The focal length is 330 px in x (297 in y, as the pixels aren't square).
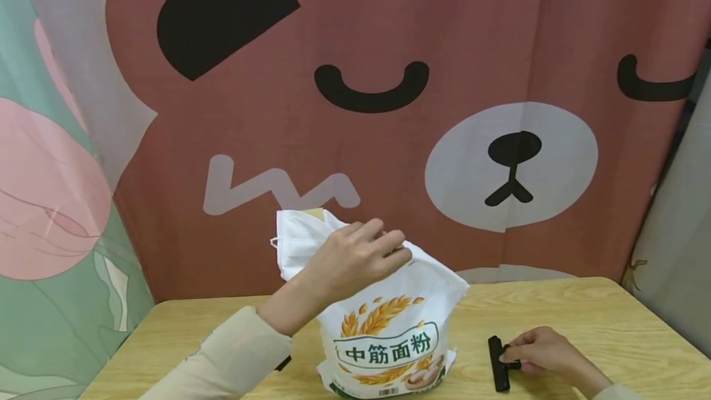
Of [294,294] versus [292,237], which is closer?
[294,294]

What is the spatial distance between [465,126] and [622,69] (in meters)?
0.281

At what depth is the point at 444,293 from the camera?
436 mm

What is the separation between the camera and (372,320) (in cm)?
41.4

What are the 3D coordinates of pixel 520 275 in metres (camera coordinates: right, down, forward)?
(0.364, 0.184, 0.705)

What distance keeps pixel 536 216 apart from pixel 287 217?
491 mm

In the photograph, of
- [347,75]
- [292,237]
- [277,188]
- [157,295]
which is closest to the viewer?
[292,237]

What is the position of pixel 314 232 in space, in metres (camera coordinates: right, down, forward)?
(-0.053, 0.048, 0.438)

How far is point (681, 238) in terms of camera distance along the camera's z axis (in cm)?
55.4

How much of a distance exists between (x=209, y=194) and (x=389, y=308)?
0.408 metres

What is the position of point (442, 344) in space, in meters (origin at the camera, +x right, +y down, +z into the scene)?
(0.120, 0.221, 0.452)

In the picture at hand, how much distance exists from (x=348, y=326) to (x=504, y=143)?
1.411 ft

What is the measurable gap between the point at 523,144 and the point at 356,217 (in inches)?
13.56

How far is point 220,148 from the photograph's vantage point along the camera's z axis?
22.67 inches

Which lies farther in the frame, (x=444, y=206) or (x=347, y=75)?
(x=444, y=206)

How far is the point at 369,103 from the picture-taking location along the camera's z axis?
1.754ft

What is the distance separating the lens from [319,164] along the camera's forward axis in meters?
0.589

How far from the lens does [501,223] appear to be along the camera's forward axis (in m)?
0.641

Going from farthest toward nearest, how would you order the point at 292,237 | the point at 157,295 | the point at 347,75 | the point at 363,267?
the point at 157,295 > the point at 347,75 > the point at 292,237 > the point at 363,267

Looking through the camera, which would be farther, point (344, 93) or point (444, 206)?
point (444, 206)

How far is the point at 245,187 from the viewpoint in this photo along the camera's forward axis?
1.991 ft

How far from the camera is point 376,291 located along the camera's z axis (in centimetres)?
41.2

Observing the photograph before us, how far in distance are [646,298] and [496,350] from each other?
0.353m
